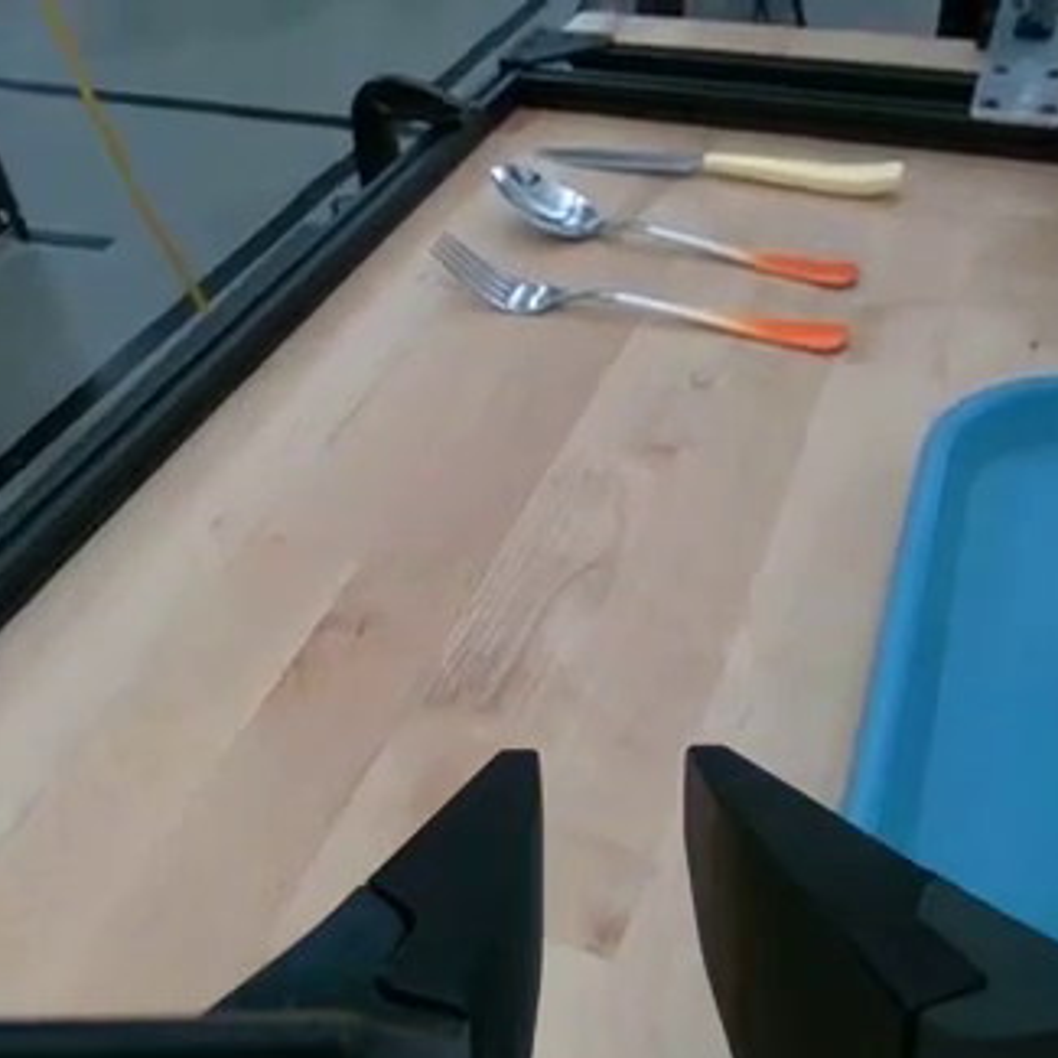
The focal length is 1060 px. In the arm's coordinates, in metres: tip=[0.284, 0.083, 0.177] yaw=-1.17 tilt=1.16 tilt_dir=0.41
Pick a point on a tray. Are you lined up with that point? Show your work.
Tray: pixel (1017, 652)
Spot straight below the gripper: below the image
Gap right in the image ≈ 0.156 m
Gap up in the image ≈ 0.177 m
Image right, in the arm's axes = (cos(yaw), sin(yaw)) = (cos(-1.17), sin(-1.17)) = (0.390, -0.921)
Image up, in the arm's axes = (-sin(yaw), cos(yaw)) = (0.921, 0.390)
Move = gap right * image right + gap up * image up = 0.156 * (0.390, -0.921) + 0.177 * (0.921, 0.390) = (0.224, -0.075) m
Goal = tip + move = (0.284, 0.083) + (0.224, -0.075) = (0.508, 0.008) m
Distance to move = sqrt(0.224^2 + (-0.075)^2) = 0.236 m
Lined up (within 0.02 m)? 0.236 >= 0.02, so no
